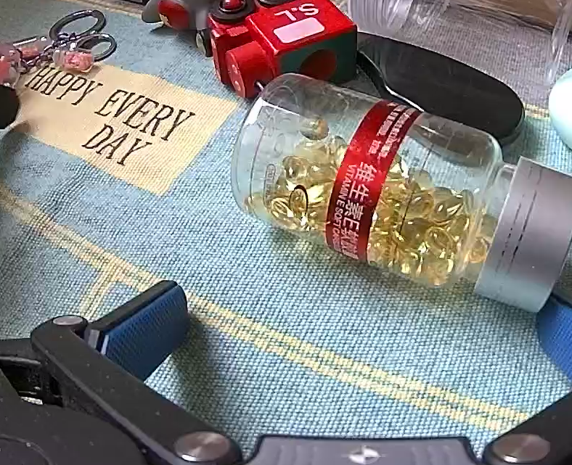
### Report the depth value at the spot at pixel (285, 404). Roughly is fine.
14 centimetres.

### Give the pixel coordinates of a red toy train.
(281, 38)

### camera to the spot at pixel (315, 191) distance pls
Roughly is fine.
14 centimetres.

